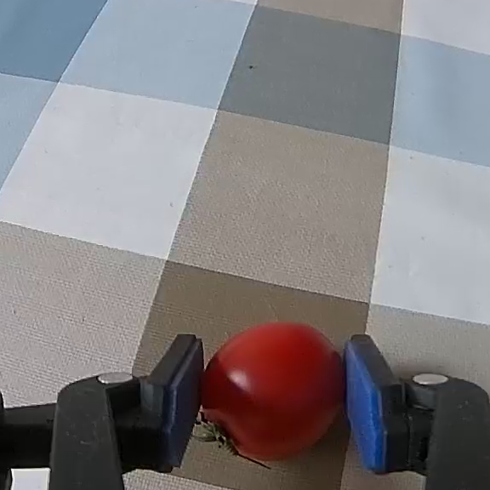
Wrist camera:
### Let me know whether the glossy red tomato exceeds 7.3 cm in width.
A) No
B) Yes
A) No

